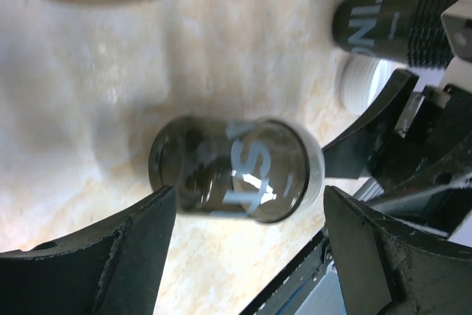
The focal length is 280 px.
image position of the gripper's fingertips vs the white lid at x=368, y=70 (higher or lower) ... lower
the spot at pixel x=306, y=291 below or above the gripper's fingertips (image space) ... below
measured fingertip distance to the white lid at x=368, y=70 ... 31.0 cm
